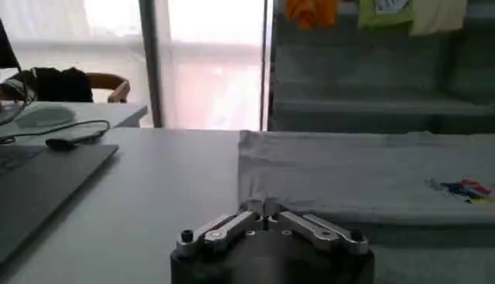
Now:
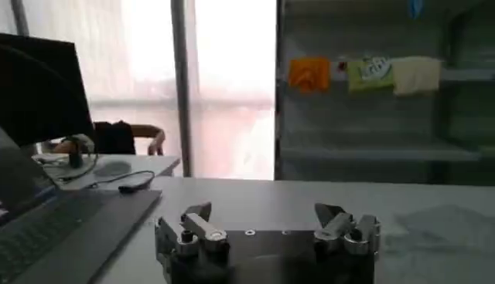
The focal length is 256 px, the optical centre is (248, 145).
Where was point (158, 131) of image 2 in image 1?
[122, 81]
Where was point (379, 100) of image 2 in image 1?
[380, 48]
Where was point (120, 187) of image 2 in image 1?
[49, 141]
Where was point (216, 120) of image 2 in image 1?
[191, 70]
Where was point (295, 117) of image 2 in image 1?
[286, 66]
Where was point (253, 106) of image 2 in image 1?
[235, 53]
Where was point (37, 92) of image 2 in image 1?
out of view
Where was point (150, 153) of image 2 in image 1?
[110, 106]
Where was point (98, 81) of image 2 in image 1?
[36, 15]
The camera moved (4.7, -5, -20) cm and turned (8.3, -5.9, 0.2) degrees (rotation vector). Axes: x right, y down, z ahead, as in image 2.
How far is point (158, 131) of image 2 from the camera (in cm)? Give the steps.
Match in image 1: (122, 81)
Lens distortion: small
Corrected for the turn = (122, 81) rotated by (-8.3, 5.9, -0.2) degrees = (156, 122)
Parallax in y = 122 - 131 = -9 px, too small to triangulate
Depth by eye ≈ 168.4 cm
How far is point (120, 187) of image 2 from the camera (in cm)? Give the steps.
Match in image 1: (49, 141)
Lens distortion: small
Corrected for the turn = (49, 141) rotated by (-8.3, 5.9, -0.2) degrees = (87, 178)
Parallax in x = 87 - 120 = -33 px
Pixels from centre = 87 - 248 = -161 px
Depth = (focal length * move right - pixels from centre * move ahead) / parallax = (256 * 4.7 - (-161) * (-20)) / (-33) = (1203.2 - 3220) / (-33) = -2016.8 / (-33) = 61.1 cm
